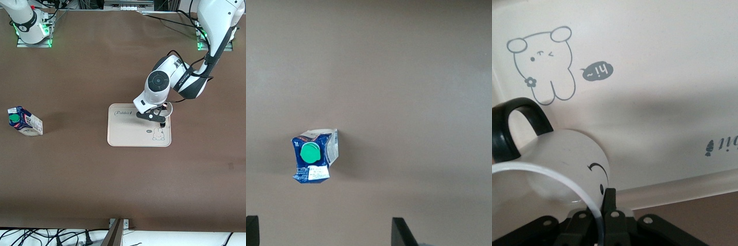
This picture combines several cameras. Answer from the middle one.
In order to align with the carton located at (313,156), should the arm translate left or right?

left

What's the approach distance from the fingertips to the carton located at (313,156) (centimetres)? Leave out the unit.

20.5

